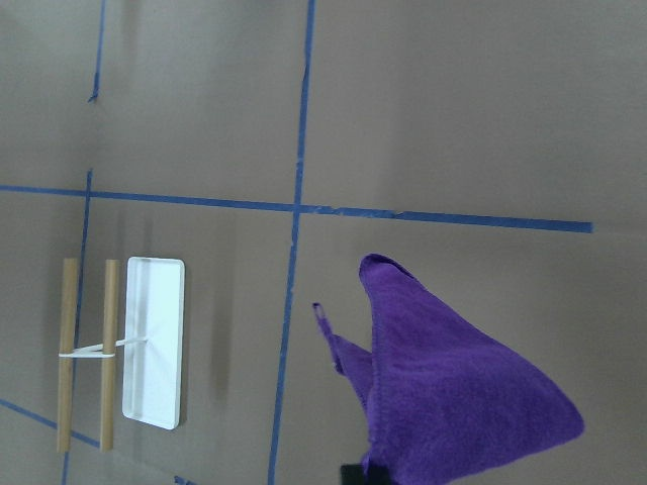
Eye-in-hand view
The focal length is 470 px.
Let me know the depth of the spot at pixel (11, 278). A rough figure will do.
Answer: Roughly 87 centimetres from the viewpoint.
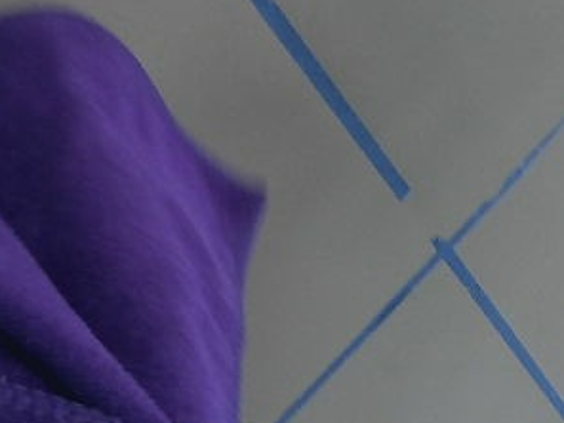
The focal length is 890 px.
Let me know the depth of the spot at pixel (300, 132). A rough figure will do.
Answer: Roughly 49 centimetres from the viewpoint.
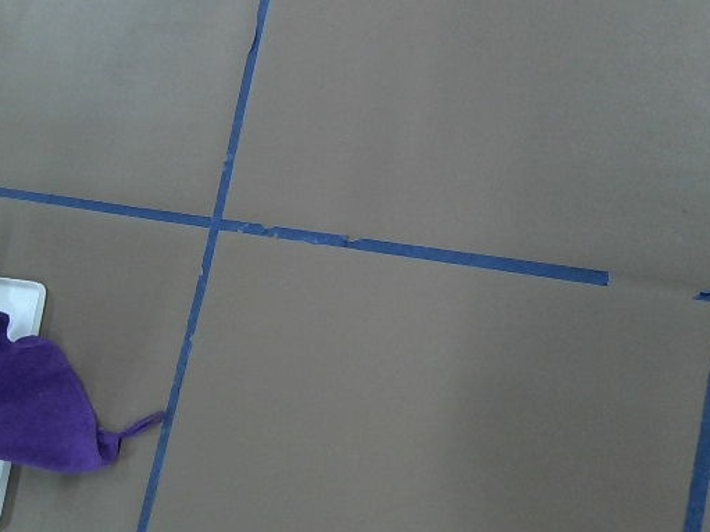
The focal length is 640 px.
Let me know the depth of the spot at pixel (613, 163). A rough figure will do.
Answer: Roughly 46 centimetres from the viewpoint.
